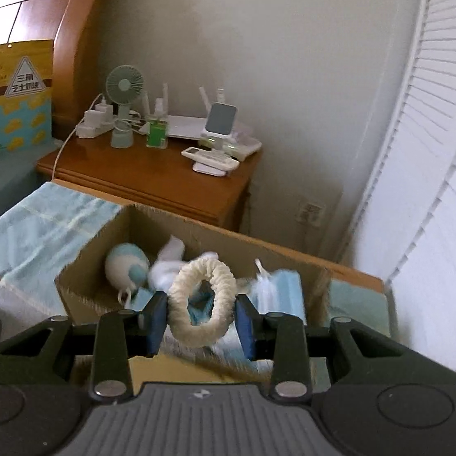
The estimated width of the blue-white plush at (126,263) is 4.6 centimetres.
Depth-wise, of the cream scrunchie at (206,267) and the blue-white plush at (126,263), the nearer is the cream scrunchie.
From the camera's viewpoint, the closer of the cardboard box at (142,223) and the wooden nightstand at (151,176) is the cardboard box.
